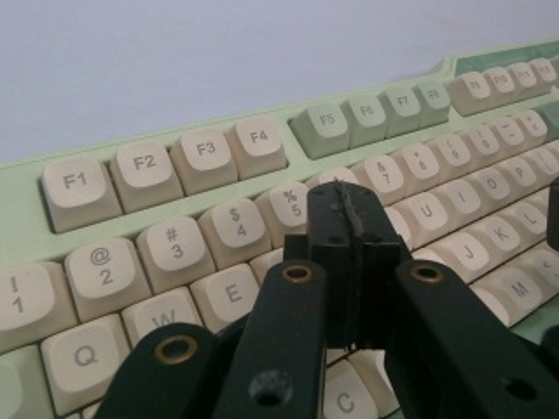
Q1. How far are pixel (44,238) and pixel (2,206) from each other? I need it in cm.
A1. 1.5

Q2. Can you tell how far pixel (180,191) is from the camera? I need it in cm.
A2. 12.0

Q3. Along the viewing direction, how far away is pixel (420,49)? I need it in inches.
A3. 10.1

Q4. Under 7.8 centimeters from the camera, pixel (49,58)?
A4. No.

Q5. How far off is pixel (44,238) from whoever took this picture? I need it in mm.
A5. 107

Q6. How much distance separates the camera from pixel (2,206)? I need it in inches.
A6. 4.3

